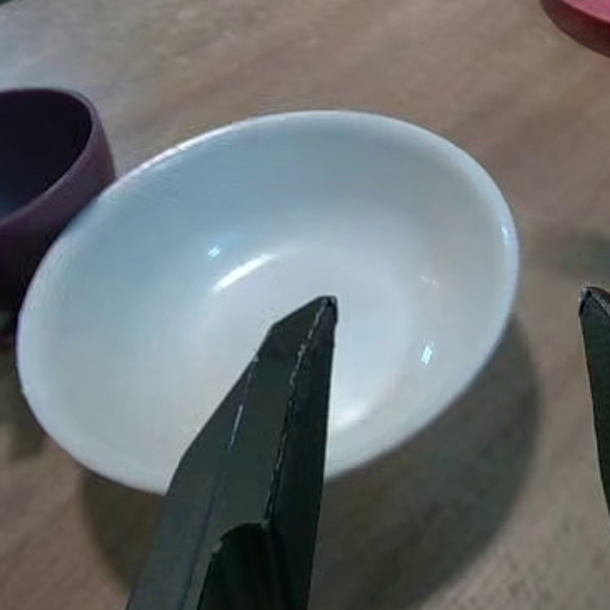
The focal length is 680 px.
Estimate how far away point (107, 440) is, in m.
0.186
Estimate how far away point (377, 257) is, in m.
0.261
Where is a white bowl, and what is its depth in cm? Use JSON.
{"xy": [264, 215], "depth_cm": 27.0}
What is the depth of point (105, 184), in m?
0.256
